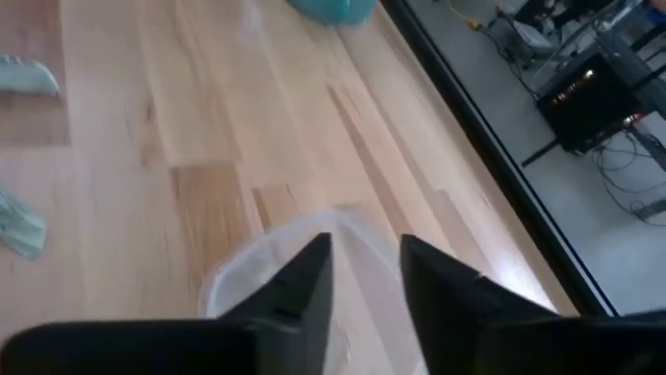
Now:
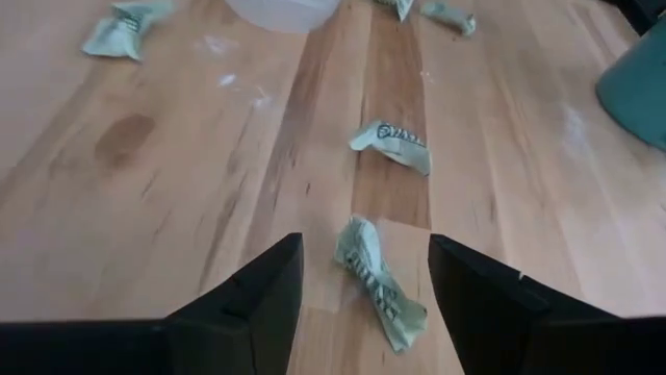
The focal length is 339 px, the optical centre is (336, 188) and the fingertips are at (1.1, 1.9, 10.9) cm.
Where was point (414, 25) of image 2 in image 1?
out of view
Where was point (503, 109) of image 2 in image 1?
[168, 12]
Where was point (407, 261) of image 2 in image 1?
[40, 179]
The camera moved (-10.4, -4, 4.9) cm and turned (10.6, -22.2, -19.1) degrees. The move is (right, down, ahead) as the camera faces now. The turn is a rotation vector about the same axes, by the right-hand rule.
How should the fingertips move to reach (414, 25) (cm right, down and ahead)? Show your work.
Match in image 1: out of view, so can't triangulate
Depth: about 28.6 cm
Right of the camera: about 6.7 cm
Down from the camera: about -13.9 cm
From the fingertips = (right, down, depth) - fingertips = (6.7, -13.9, 28.6) - (1.1, 1.9, 10.9) = (5.6, -15.8, 17.7) cm
Is that point where the fingertips would close? no
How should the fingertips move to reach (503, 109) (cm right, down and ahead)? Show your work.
Match in image 1: (168, 12)
Lens distortion: small
Without the rotation = (168, 12) rotated by (-10.6, 22.2, 19.1) degrees = (362, 77)
Parallax in x = 362 - 503 = -141 px
Pixels from centre = 362 - 336 = 26 px
Depth = (focal length * move right - pixels from centre * move ahead) / parallax = (339 * (-10.4) - 26 * 4.9) / (-141) = (-3525.6 - 127.4) / (-141) = -3653 / (-141) = 25.9 cm
Right of the camera = (x - centre x) * depth / focal length = (503 - 336) * 25.9 / 339 = 12.8 cm
Down from the camera = (y - centre y) * depth / focal length = (109 - 188) * 25.9 / 339 = -6.0 cm
From the fingertips = (right, down, depth) - fingertips = (12.8, -6.0, 25.9) - (1.1, 1.9, 10.9) = (11.7, -7.9, 15.0) cm
Is that point where the fingertips would close? no
